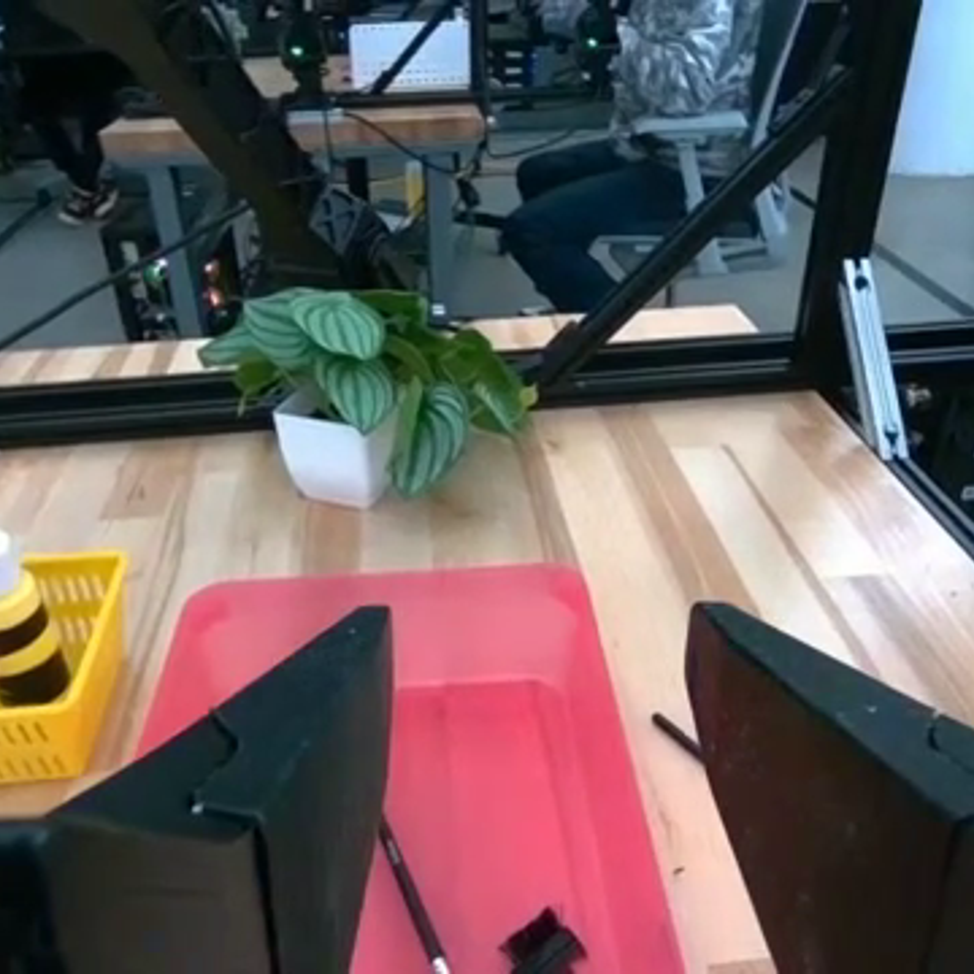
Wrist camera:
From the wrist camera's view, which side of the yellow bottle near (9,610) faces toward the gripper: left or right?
Right.
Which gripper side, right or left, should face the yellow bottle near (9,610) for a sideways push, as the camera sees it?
Left.
